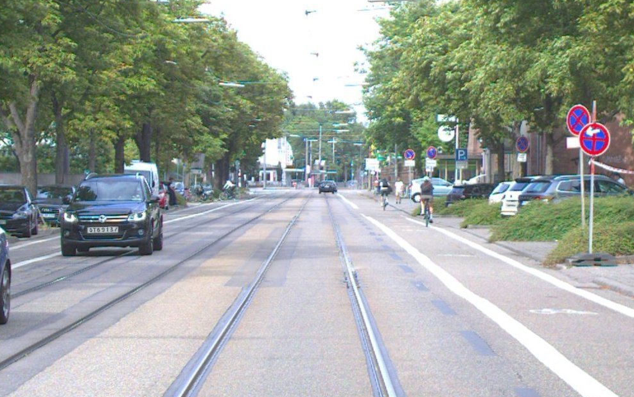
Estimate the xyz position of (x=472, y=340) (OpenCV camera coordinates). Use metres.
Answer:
(1.49, 1.34, 21.01)

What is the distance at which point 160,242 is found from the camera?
148 feet

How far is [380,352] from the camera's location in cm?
1946

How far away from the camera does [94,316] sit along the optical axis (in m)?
24.4

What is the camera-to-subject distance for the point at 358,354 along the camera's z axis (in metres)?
19.1

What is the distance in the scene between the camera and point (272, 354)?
62.4ft

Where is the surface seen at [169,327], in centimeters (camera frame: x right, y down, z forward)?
(-149, 130, 2234)

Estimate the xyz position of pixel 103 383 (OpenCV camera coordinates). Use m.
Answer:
(-1.58, 1.36, 16.26)

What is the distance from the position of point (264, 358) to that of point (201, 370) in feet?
4.60

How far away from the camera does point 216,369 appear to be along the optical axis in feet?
58.5

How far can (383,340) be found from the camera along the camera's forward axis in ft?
68.6

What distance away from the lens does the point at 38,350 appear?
1956 cm

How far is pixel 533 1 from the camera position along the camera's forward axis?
6952cm
